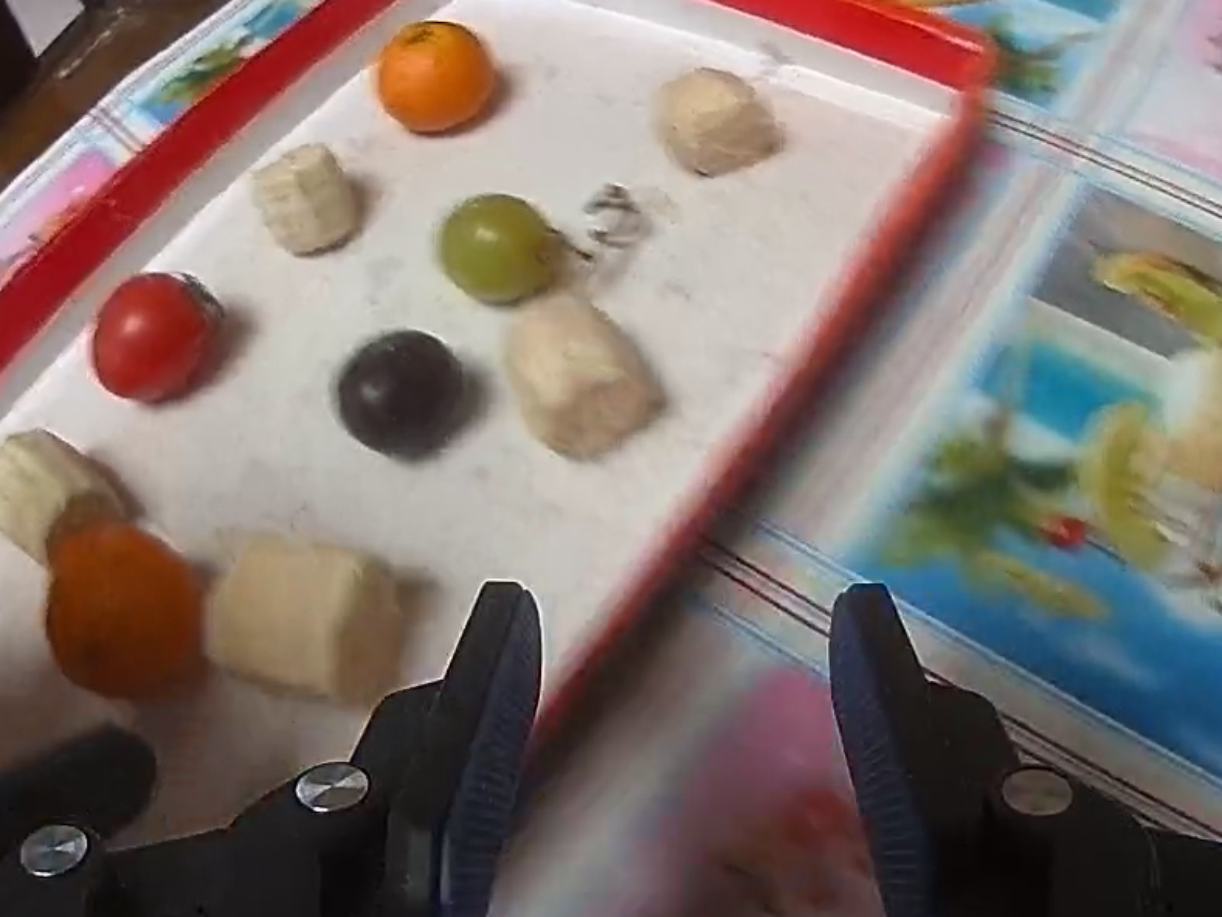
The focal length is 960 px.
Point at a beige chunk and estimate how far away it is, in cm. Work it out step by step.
Position in the image: (583, 385)
Endpoints: (527, 305), (618, 442)
Size in the image = sqrt((618 - 527)**2 + (442 - 305)**2) = 164 px
Real size ~ 3.3 cm
Depth = focal length * real size / size in the image = 960 * 3.3 / 164 = 19.3 cm
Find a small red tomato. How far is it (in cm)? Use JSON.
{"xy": [152, 343], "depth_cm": 20.5}
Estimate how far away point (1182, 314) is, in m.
0.201
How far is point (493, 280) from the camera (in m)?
0.213
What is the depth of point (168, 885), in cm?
6.4
